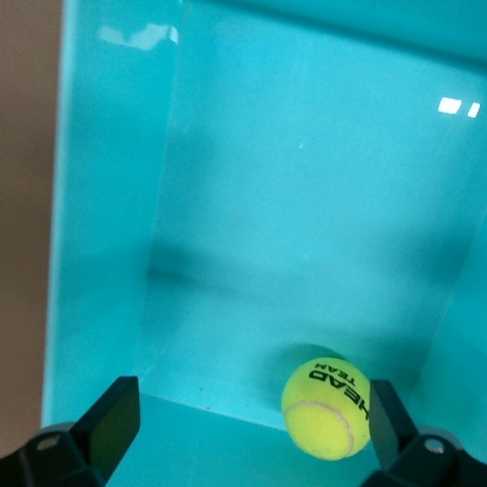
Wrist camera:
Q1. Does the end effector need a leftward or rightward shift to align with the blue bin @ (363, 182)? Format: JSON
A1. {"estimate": "right"}

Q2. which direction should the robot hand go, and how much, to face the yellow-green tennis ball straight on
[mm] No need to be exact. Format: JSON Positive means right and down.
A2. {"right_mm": 37, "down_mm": 46}

